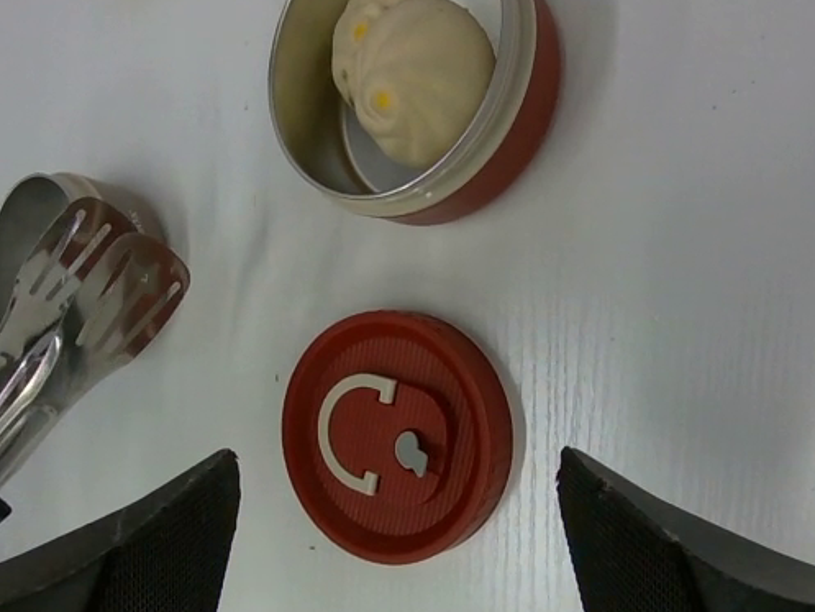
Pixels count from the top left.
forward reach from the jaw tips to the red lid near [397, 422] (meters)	0.088
